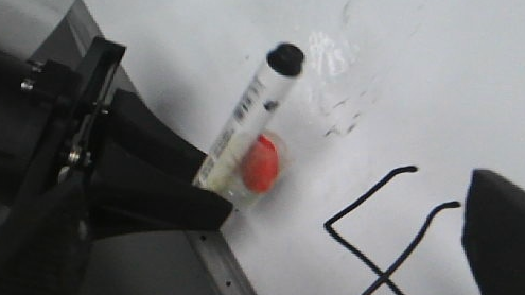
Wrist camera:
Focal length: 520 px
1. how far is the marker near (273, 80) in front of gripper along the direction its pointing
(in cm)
9.5 cm forward.
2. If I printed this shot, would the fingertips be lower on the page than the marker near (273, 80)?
Yes.
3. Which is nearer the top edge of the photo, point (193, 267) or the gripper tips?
The gripper tips.
